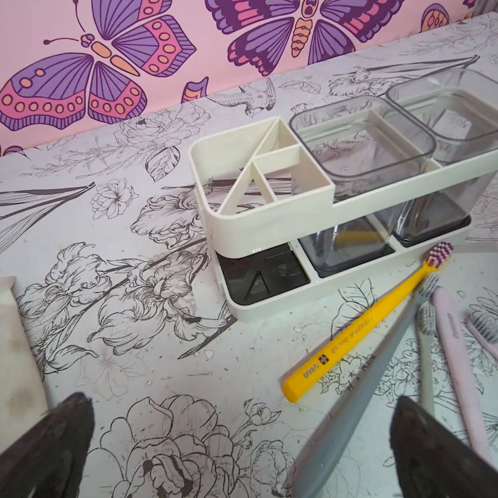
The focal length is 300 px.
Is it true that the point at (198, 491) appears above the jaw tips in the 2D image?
no

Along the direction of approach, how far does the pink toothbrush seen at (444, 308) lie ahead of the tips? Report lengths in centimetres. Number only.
12.5

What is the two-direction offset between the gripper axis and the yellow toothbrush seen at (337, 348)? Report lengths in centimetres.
right 7.0; down 7.5

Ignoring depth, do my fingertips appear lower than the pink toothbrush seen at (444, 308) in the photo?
yes

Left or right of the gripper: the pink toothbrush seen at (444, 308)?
right

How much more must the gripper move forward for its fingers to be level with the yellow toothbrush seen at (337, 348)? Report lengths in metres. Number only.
0.099

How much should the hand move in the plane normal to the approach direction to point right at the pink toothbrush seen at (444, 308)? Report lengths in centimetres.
right 16.0; down 6.3

